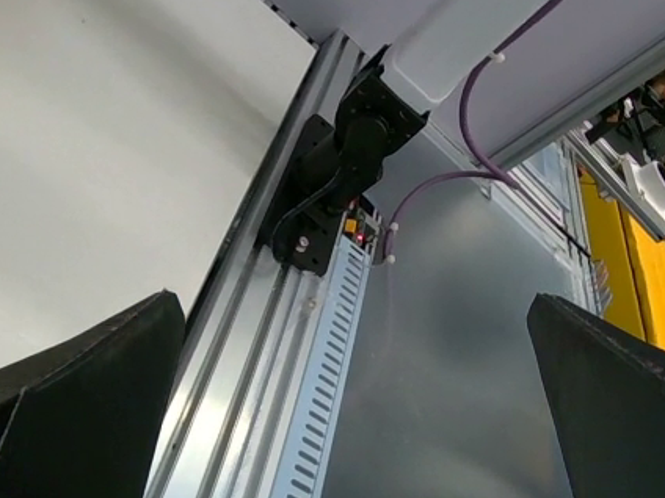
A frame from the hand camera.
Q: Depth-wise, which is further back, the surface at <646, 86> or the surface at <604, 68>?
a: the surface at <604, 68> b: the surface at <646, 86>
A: b
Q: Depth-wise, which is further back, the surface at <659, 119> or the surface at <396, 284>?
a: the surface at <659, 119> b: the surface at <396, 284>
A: a
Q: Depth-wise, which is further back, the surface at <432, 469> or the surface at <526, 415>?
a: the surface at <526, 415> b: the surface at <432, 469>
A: a
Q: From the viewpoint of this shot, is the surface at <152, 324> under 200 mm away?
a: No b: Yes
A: b
